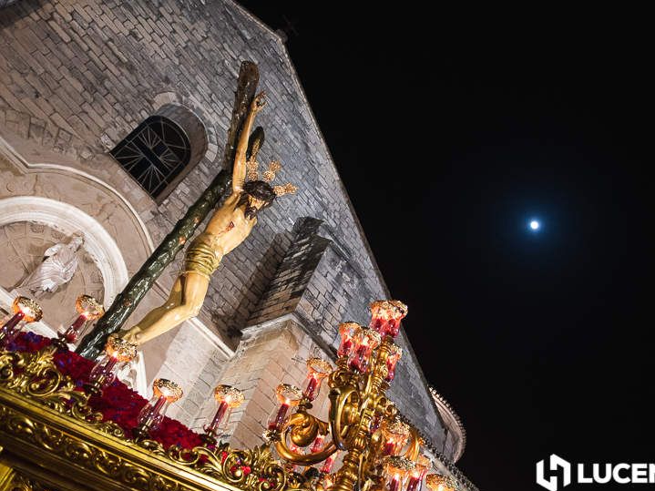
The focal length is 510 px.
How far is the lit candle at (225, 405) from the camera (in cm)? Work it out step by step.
Edge pixels: (242, 390), (207, 438)
Actual span: about 39.7 cm
Apparent span = sqrt((242 - 207)^2 + (438 - 390)^2) = 59 px
Distance from the camera = focal length * actual span / apparent span = 510 * 39.7 / 59 = 343.2 cm
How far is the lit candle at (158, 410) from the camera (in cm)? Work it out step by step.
Edge pixels: (169, 379), (143, 437)
Actual span: about 37.6 cm
Apparent span = sqrt((169 - 143)^2 + (437 - 379)^2) = 64 px
Distance from the camera = focal length * actual span / apparent span = 510 * 37.6 / 64 = 299.6 cm
